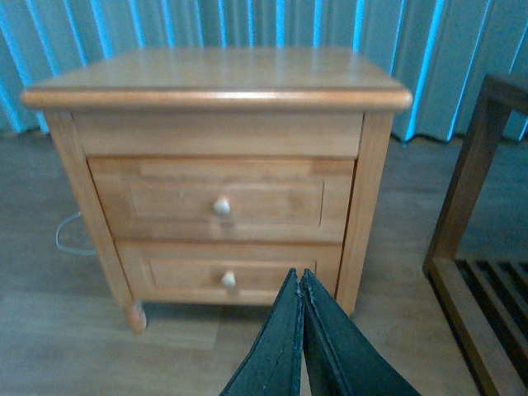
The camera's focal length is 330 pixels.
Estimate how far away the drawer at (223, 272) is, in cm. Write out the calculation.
Real size ~ 36.9 cm
Edges: (125, 271), (337, 275)
Apparent size = sqrt((337 - 125)**2 + (275 - 271)**2) = 212 px
Depth = focal length * real size / apparent size = 330 * 36.9 / 212 = 57.4 cm
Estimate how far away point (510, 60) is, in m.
1.333
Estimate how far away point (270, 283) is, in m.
0.577
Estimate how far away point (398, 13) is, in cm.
130.6
